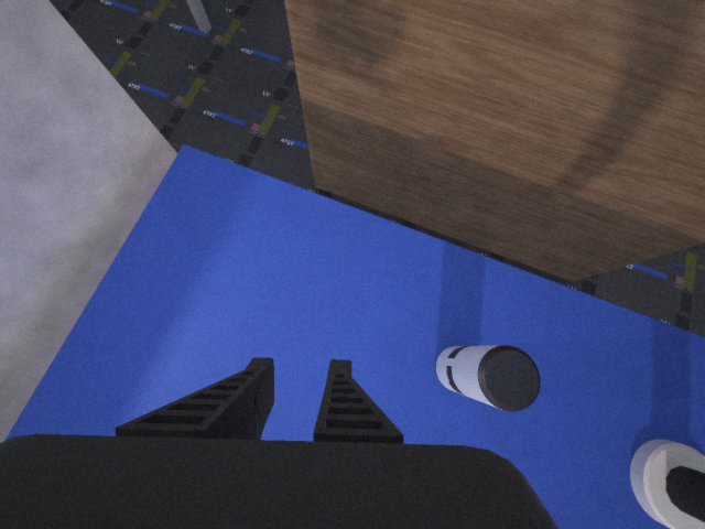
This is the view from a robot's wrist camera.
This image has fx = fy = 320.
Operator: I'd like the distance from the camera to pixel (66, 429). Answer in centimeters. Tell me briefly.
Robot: The distance between the lens and pixel (66, 429) is 36.7 centimeters.
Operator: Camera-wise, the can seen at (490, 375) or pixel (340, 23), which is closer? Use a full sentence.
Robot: Out of the can seen at (490, 375) and pixel (340, 23), closest to the camera is the can seen at (490, 375).
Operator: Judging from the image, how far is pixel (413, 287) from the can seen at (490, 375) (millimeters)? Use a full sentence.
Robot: A string stretched from pixel (413, 287) to the can seen at (490, 375) would measure 169 millimeters.
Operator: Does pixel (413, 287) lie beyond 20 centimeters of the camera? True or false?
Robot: true
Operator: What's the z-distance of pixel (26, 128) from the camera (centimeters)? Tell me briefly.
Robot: The range from the camera to pixel (26, 128) is 32.1 centimeters.
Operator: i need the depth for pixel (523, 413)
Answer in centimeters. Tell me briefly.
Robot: The distance between the lens and pixel (523, 413) is 38.7 centimeters.
